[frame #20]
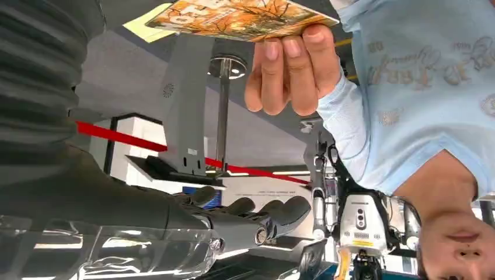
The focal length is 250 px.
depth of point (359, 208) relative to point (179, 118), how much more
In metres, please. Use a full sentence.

Measured from the camera, point (359, 208) sits behind point (179, 118) by 0.33 metres.

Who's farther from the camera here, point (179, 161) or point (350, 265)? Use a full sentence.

As for point (179, 161) and point (350, 265), the farther away is point (350, 265).

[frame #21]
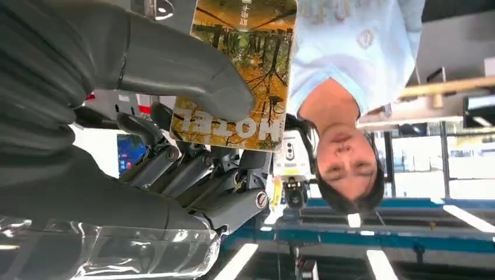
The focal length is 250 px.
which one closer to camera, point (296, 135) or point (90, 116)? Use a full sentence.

In the comparison between point (296, 135) and point (90, 116), the closer to the camera is point (90, 116).

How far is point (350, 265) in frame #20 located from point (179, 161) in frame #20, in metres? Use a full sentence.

Taking depth into account, point (350, 265) in frame #20 and point (179, 161) in frame #20 are 1.31 metres apart.

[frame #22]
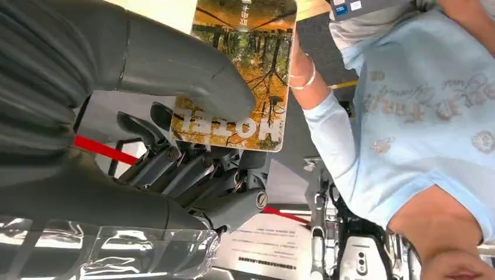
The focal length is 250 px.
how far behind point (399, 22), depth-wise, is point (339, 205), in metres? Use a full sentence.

The depth gap between point (399, 22) and the farther point (339, 205) is 1.20 metres.

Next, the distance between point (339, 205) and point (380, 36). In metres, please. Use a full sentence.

The distance separating point (339, 205) and point (380, 36) is roughly 1.42 metres.

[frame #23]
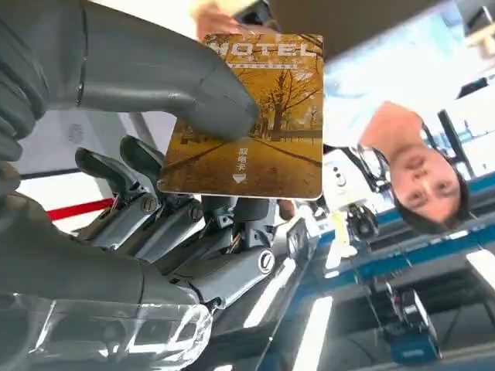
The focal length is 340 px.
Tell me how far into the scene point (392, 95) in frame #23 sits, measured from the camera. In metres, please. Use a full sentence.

Relative to the camera, point (392, 95) in frame #23 sits at a depth of 0.84 metres.

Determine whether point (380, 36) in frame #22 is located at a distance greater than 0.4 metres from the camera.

Yes.

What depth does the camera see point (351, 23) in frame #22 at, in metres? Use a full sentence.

Looking through the camera, point (351, 23) in frame #22 is about 0.67 metres away.

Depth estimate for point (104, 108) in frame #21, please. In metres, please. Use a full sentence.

The scene depth at point (104, 108) in frame #21 is 1.21 metres.

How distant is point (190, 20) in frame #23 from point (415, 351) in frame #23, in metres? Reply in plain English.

Straight-line distance, point (415, 351) in frame #23 to point (190, 20) in frame #23: 2.05 metres.

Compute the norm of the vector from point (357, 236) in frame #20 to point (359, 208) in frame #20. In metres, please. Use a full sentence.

The Euclidean distance from point (357, 236) in frame #20 to point (359, 208) in frame #20 measures 0.18 metres.

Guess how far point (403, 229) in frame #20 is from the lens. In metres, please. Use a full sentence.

Relative to the camera, point (403, 229) in frame #20 sits at a depth of 1.64 metres.

